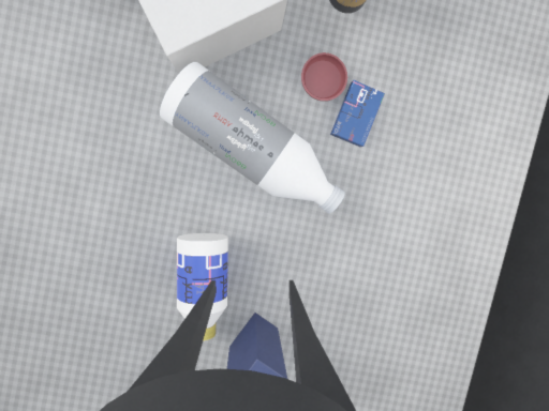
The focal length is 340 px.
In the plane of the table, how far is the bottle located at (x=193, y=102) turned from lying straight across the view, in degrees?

35

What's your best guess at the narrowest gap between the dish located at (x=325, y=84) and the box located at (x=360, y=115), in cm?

0.6

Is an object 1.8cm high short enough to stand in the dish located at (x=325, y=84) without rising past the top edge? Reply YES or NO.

NO

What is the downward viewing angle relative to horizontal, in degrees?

84

